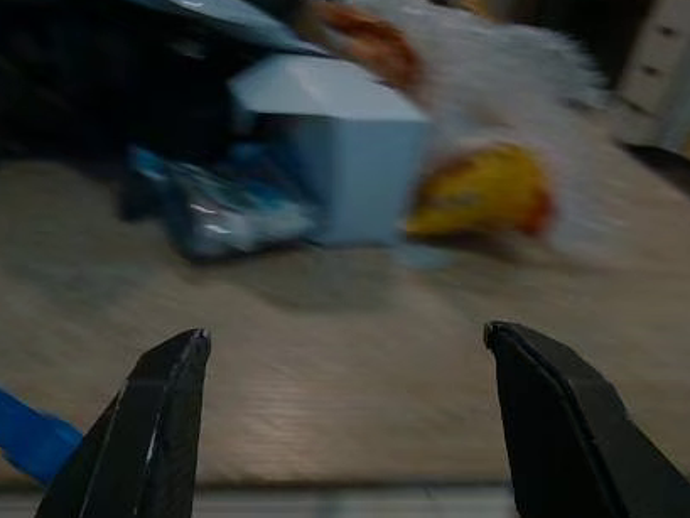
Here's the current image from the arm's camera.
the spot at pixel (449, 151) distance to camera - 33.4 cm.
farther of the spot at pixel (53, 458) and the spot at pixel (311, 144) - The spot at pixel (311, 144).
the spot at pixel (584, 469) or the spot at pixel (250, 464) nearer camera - The spot at pixel (584, 469).
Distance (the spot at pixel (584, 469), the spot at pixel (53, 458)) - 15.9 cm.
